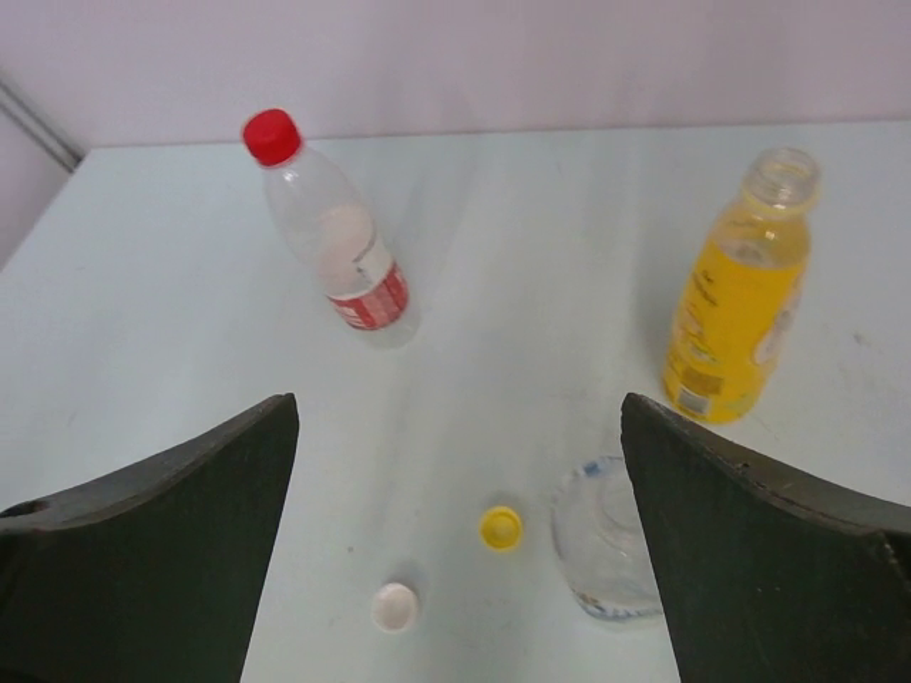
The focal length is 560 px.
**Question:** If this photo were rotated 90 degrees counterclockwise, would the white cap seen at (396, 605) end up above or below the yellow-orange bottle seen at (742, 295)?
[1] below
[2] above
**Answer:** 1

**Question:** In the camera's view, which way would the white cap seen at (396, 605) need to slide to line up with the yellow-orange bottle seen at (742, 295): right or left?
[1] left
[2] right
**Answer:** 2

